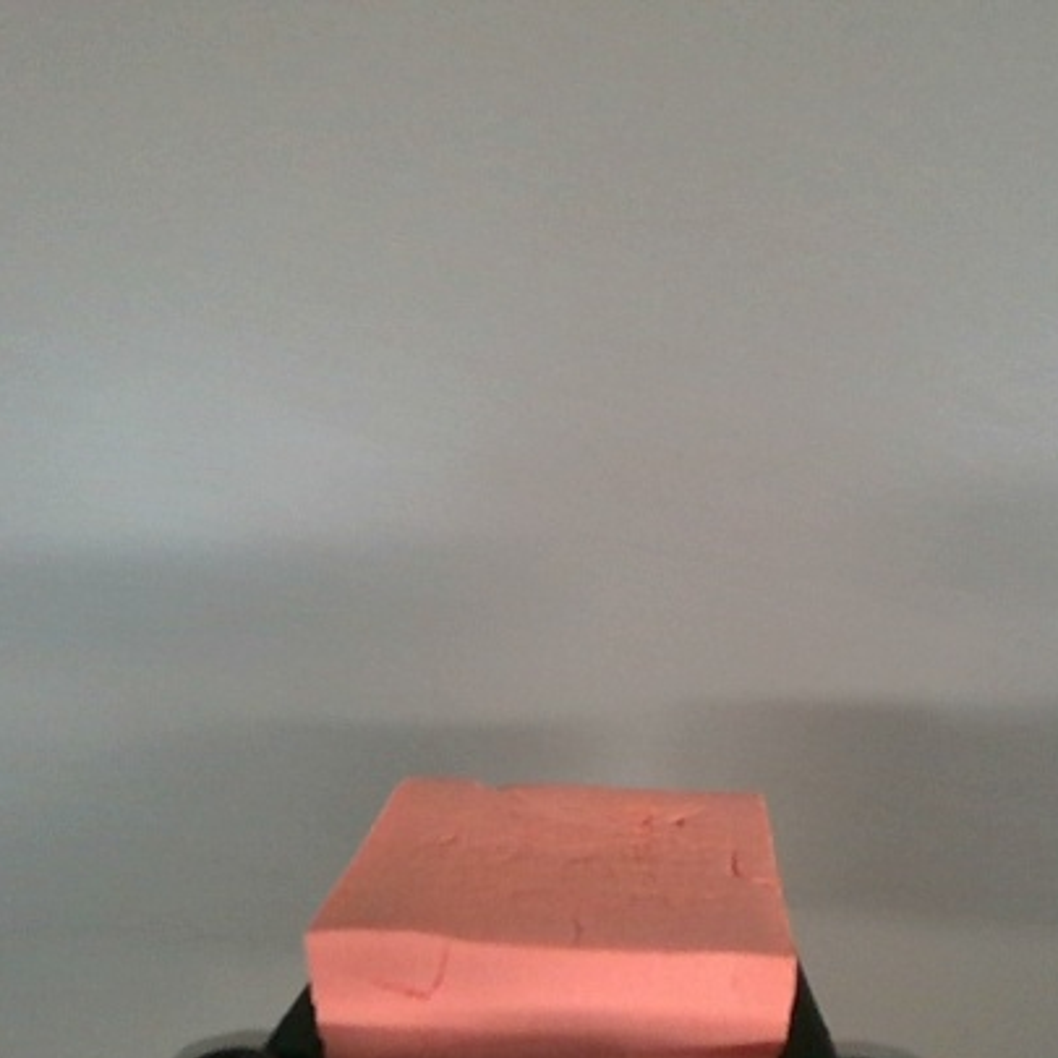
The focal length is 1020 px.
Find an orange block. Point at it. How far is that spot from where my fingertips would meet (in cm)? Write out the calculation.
Where the fingertips would meet: at (566, 1020), depth ≈ 16.4 cm
Orange block: at (555, 967), depth ≈ 12.4 cm
Forward = object depth − fingertip depth = 12.4 − 16.4 = -4.0 cm
Right of the fingertips ≈ 0.1 cm
Down from the fingertips ≈ -2.2 cm
Total distance = √(forward² + right² + down²) = √((-4.0)² + 0.1² + (-2.2)²) = 4.6 cm
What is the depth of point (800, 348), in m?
0.262
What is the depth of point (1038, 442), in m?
0.260
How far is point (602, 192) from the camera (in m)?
0.262
